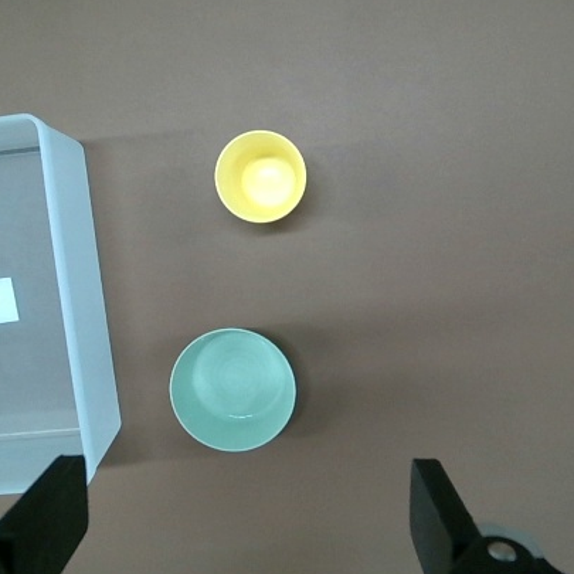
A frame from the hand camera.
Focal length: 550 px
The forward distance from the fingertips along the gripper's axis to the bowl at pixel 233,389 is 391 millimetres.
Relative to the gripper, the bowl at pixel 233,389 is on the left.
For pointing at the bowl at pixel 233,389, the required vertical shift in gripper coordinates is down.
